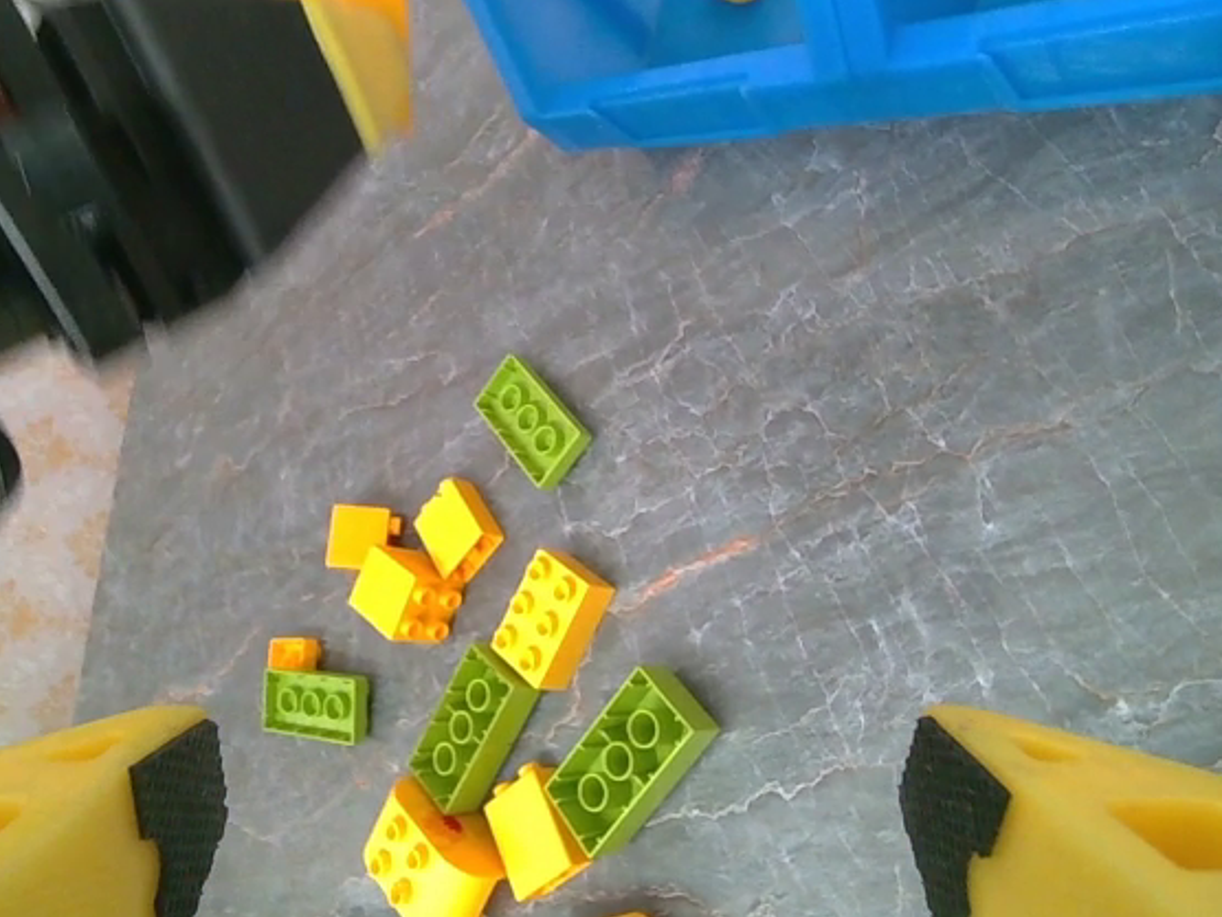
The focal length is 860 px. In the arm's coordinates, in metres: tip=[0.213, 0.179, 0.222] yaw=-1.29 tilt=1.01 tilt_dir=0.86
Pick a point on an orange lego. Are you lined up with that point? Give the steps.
Orange lego: pixel (434, 863)
Spot straight below the gripper: (1047, 724)
Gap right in the image ≈ -0.213 m
Gap up in the image ≈ -0.051 m
Image right, in the arm's axes = (cos(yaw), sin(yaw)) = (cos(-1.29), sin(-1.29)) = (0.277, -0.961)
Image up, in the arm's axes = (-sin(yaw), cos(yaw)) = (0.961, 0.277)
Move = gap right · image right + gap up · image up = -0.213 · (0.277, -0.961) + (-0.051) · (0.961, 0.277) = (-0.108, 0.191) m
New position = tip + move = (0.213, 0.179) + (-0.108, 0.191) = (0.105, 0.370) m
Length of the move = √((-0.108)² + 0.191²) = 0.219 m
Lined up (within 0.02 m)? 0.219 ≥ 0.02, so no
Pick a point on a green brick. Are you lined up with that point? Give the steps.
Green brick: pixel (653, 731)
Spot straight below the gripper: (1047, 724)
Gap right in the image ≈ -0.129 m
Gap up in the image ≈ -0.002 m
Image right, in the arm's axes = (cos(yaw), sin(yaw)) = (cos(-1.29), sin(-1.29)) = (0.277, -0.961)
Image up, in the arm's axes = (-sin(yaw), cos(yaw)) = (0.961, 0.277)
Move = gap right · image right + gap up · image up = -0.129 · (0.277, -0.961) + (-0.002) · (0.961, 0.277) = (-0.038, 0.123) m
New position = tip + move = (0.213, 0.179) + (-0.038, 0.123) = (0.175, 0.302) m
Length of the move = √((-0.038)² + 0.123²) = 0.129 m
Lined up (within 0.02 m)? 0.129 ≥ 0.02, so no
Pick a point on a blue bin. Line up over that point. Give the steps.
Blue bin: pixel (913, 9)
Spot straight below the gripper: (1047, 724)
Gap right in the image ≈ 0.009 m, after correcting for the viewing angle (in raw pixels, the point is left of the landing spot)
Gap up in the image ≈ 0.221 m
Image right, in the arm's axes = (cos(yaw), sin(yaw)) = (cos(-1.29), sin(-1.29)) = (0.277, -0.961)
Image up, in the arm's axes = (-sin(yaw), cos(yaw)) = (0.961, 0.277)
Move = gap right · image right + gap up · image up = 0.009 · (0.277, -0.961) + 0.221 · (0.961, 0.277) = (0.215, 0.053) m
New position = tip + move = (0.213, 0.179) + (0.215, 0.053) = (0.428, 0.232) m
Length of the move = √(0.215² + 0.053²) = 0.221 m
Lined up already (within 0.02 m)? 0.221 ≥ 0.02, so no
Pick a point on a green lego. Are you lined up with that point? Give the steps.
Green lego: pixel (517, 405)
Spot straight below the gripper: (1047, 724)
Gap right in the image ≈ -0.193 m
Gap up in the image ≈ 0.139 m
Image right, in the arm's axes = (cos(yaw), sin(yaw)) = (cos(-1.29), sin(-1.29)) = (0.277, -0.961)
Image up, in the arm's axes = (-sin(yaw), cos(yaw)) = (0.961, 0.277)
Move = gap right · image right + gap up · image up = -0.193 · (0.277, -0.961) + 0.139 · (0.961, 0.277) = (0.080, 0.224) m
New position = tip + move = (0.213, 0.179) + (0.080, 0.224) = (0.293, 0.403) m
Length of the move = √(0.080² + 0.224²) = 0.238 m
Lined up (within 0.02 m)? 0.238 ≥ 0.02, so no
